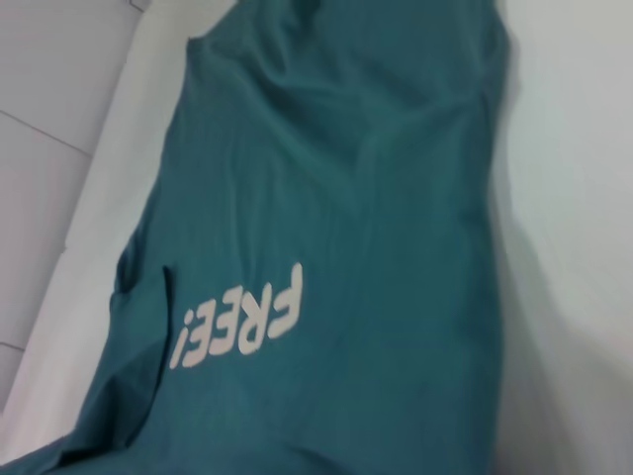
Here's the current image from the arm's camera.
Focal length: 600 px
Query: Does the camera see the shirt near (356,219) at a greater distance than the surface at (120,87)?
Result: Nope
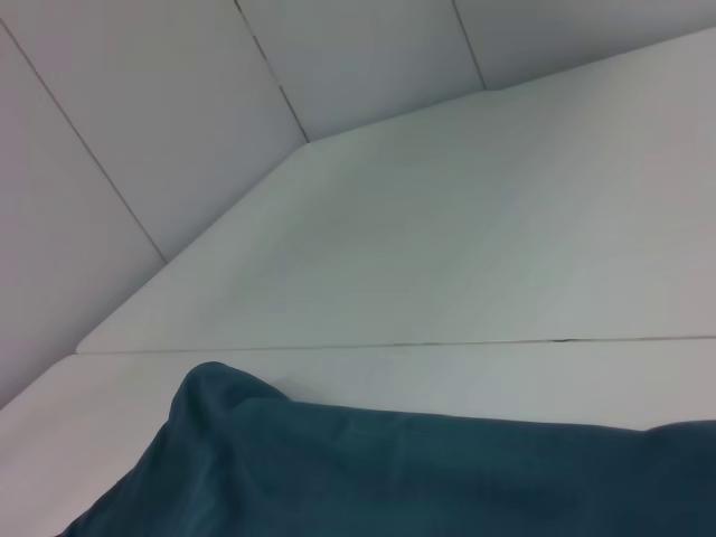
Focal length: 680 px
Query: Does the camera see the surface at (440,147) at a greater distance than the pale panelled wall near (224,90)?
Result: Nope
